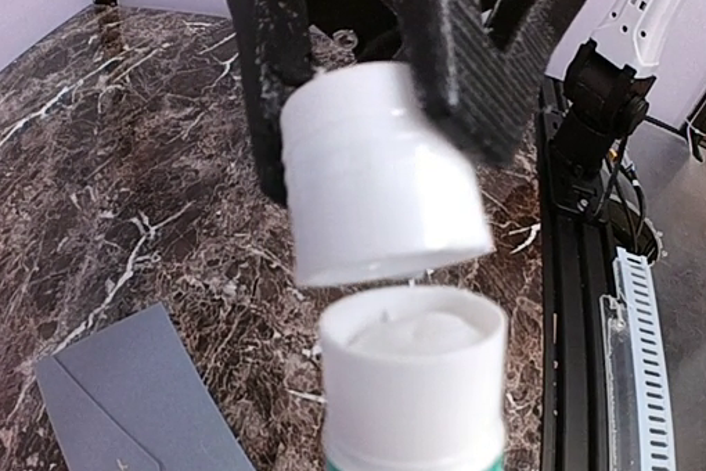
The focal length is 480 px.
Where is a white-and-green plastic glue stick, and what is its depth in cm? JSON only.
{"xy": [413, 432], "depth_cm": 4.6}
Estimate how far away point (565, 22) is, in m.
0.076
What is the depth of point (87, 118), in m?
0.407
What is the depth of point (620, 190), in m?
0.494
